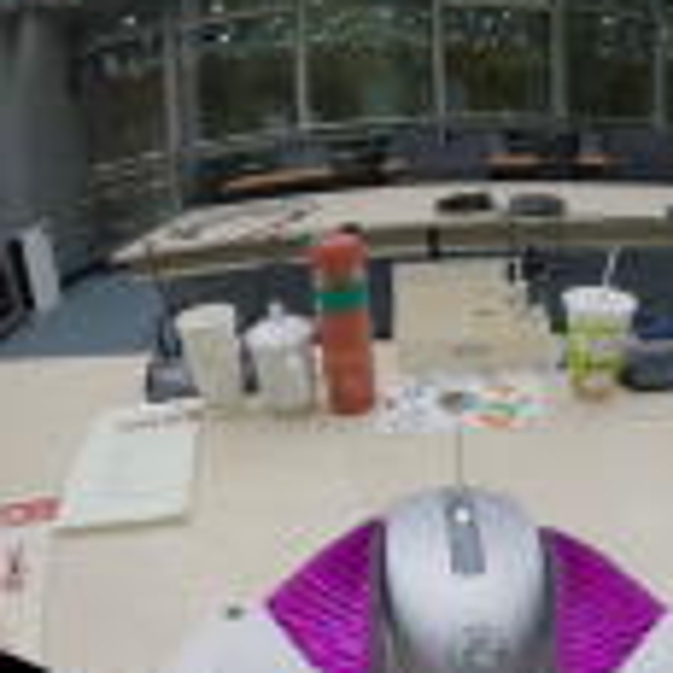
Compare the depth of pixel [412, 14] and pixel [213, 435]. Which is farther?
It's pixel [412, 14].

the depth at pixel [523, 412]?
The camera is 0.60 m from pixel [523, 412].

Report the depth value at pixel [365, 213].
Approximately 1.90 m.

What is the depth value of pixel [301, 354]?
0.63 m.

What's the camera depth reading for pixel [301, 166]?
About 4.27 m.

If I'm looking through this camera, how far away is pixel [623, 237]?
It's roughly 1.58 m from the lens.

